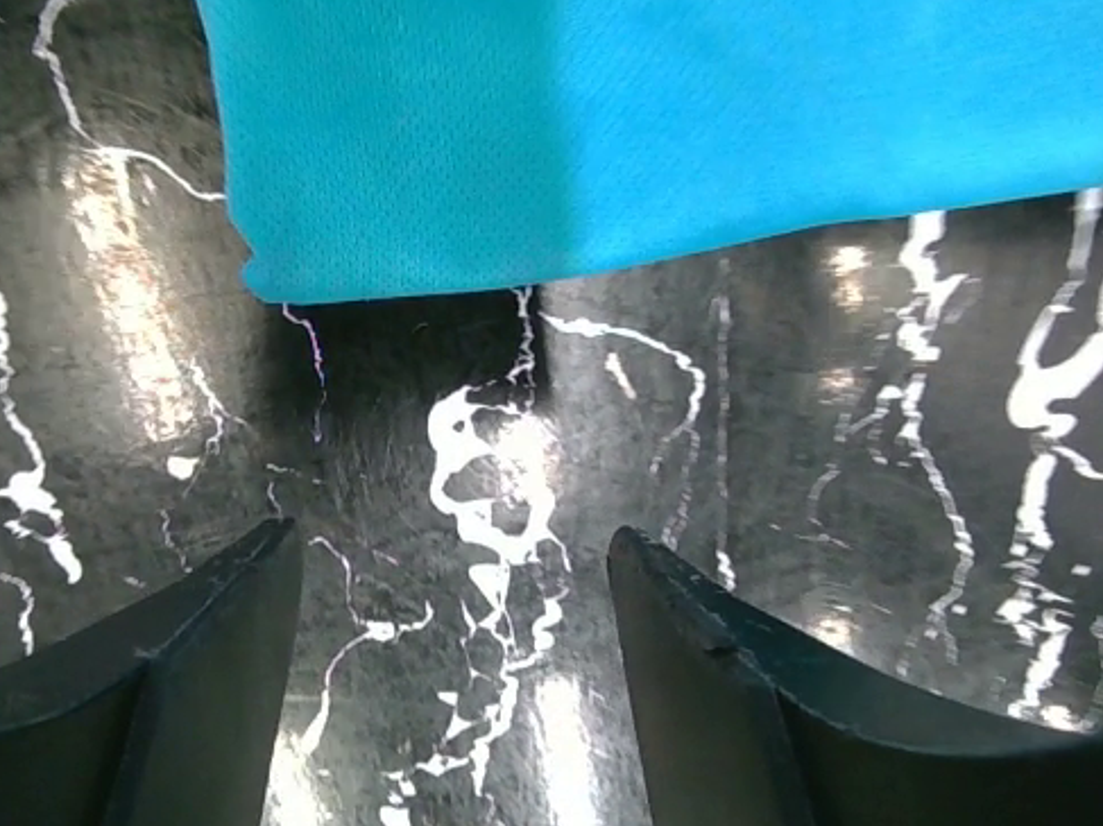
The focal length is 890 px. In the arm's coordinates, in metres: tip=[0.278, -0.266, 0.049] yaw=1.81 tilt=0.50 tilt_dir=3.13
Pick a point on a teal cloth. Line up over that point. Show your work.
Teal cloth: pixel (488, 87)
Where the gripper would land: (433, 466)
Gap right in the picture ≈ 0.007 m
Gap up in the picture ≈ 0.074 m
Picture right, in the arm's axes = (cos(yaw), sin(yaw)) = (cos(1.81), sin(1.81)) = (-0.237, 0.972)
Picture up, in the arm's axes = (-sin(yaw), cos(yaw)) = (-0.972, -0.237)
Move = gap right × picture right + gap up × picture up = 0.007 × (-0.237, 0.972) + 0.074 × (-0.972, -0.237) = (-0.074, -0.011) m
Goal = tip + move = (0.278, -0.266) + (-0.074, -0.011) = (0.204, -0.277) m
Distance to move = √((-0.074)² + (-0.011)²) = 0.075 m
Lined up before moving (within 0.02 m)? 0.075 ≥ 0.02, so no
